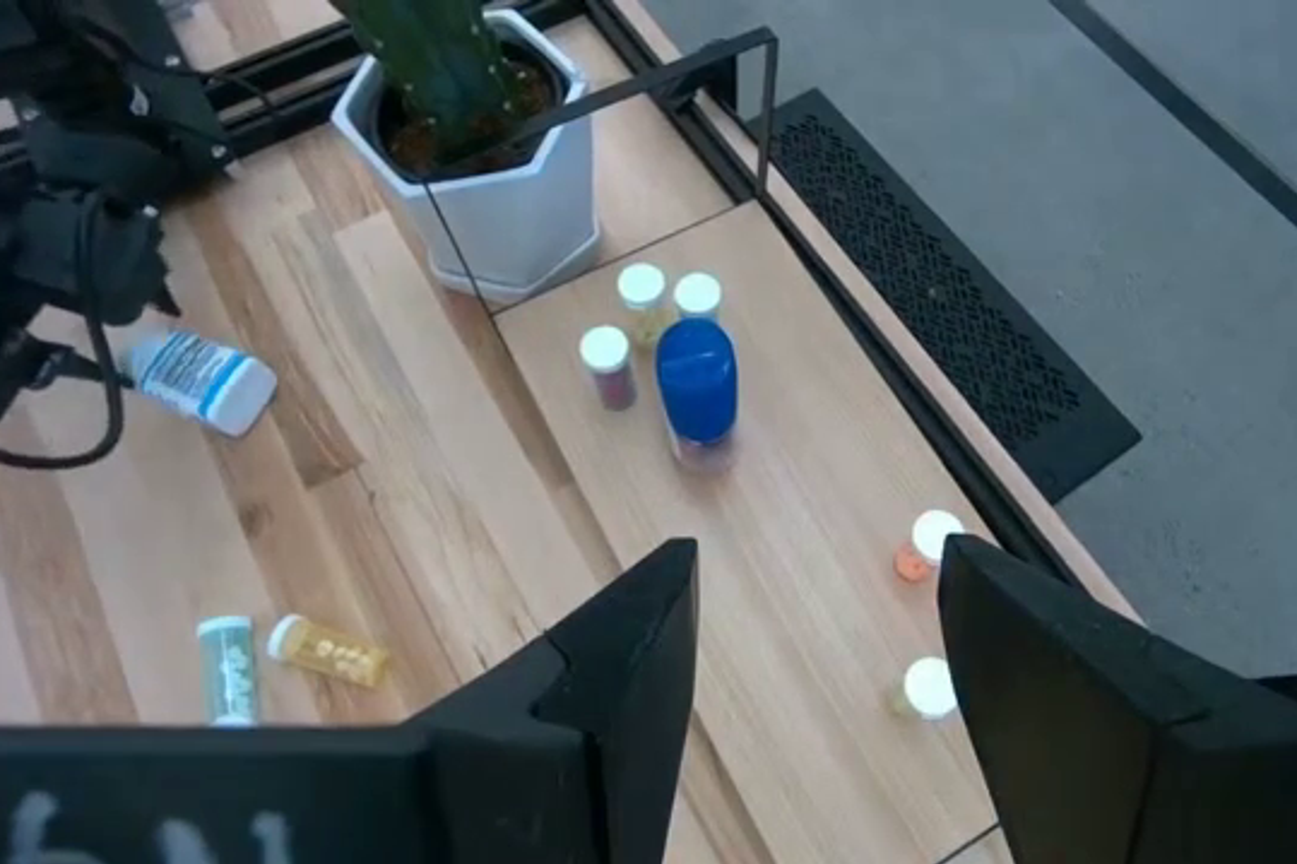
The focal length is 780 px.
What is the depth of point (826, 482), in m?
0.47
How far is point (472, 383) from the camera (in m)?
0.54
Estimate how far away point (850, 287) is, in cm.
55.5
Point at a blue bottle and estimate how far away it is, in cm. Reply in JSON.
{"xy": [694, 359], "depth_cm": 39.3}
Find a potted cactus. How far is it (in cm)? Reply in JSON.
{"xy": [463, 73], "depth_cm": 41.2}
